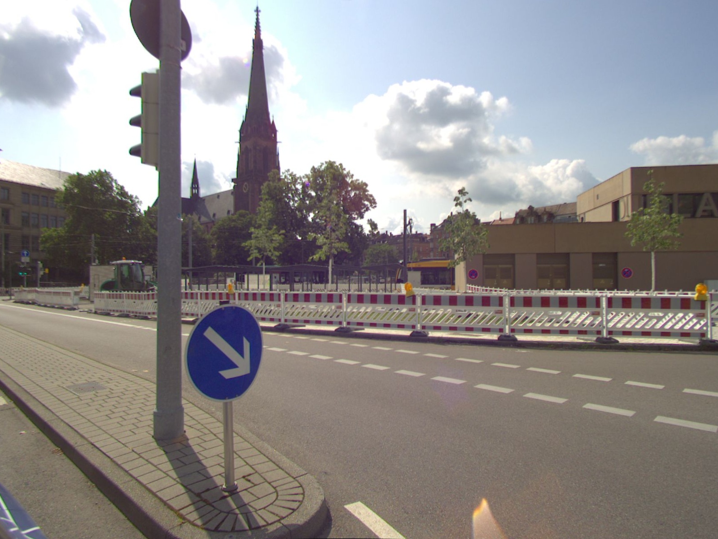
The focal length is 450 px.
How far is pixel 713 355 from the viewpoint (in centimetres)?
952

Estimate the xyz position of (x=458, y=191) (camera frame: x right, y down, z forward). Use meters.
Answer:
(4.41, -3.36, 20.00)

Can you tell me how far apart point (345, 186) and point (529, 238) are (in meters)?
49.2

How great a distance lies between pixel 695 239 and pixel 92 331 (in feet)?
95.3

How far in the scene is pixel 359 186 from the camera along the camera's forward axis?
7512cm

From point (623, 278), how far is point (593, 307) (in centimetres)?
1730

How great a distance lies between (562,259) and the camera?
2618 centimetres

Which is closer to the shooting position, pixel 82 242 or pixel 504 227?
pixel 504 227

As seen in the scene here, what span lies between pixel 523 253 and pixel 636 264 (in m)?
6.01

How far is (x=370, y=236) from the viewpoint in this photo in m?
75.2

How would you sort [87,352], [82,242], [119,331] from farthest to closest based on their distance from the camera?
[82,242] > [119,331] > [87,352]

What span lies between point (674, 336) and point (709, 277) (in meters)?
18.9

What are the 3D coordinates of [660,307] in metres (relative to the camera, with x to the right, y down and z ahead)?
(6.79, 0.83, 10.24)

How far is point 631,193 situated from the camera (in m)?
25.4

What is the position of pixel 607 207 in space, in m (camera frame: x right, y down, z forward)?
(15.65, -3.81, 28.59)

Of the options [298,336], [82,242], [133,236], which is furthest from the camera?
[133,236]

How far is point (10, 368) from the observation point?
22.9 ft

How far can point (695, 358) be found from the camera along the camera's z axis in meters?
9.19

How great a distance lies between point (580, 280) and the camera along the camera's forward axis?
84.3 ft

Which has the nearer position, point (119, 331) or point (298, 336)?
point (298, 336)

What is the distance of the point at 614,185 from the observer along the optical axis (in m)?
27.5

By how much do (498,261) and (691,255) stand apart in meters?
10.1

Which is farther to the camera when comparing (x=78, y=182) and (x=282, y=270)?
(x=78, y=182)
